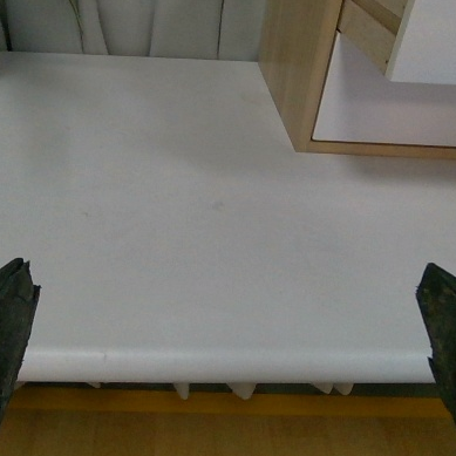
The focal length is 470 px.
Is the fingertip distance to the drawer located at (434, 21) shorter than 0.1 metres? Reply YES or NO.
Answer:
NO.
